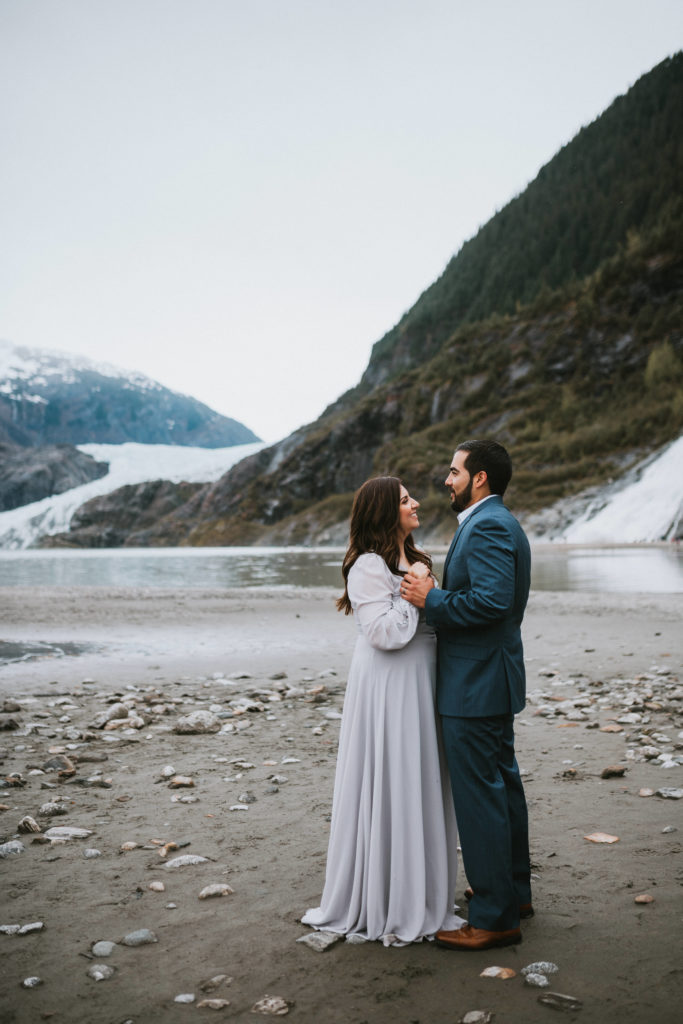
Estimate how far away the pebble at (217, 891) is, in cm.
435.5
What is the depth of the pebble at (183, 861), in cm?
480.1
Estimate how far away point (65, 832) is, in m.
5.277
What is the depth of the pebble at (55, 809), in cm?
571.9
